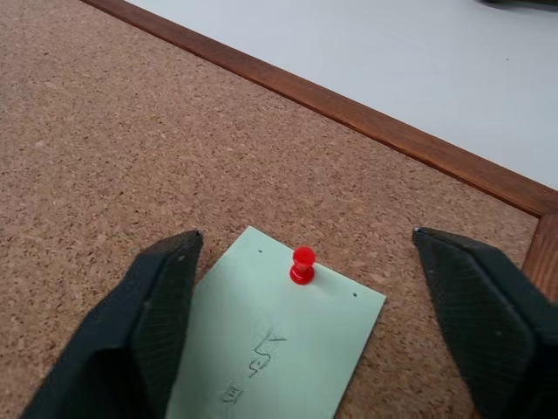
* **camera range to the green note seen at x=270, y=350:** 9 cm
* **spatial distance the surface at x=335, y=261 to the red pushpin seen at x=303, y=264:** 2 cm
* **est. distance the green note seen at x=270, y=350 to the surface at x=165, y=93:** 13 cm
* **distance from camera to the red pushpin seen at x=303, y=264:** 10 cm
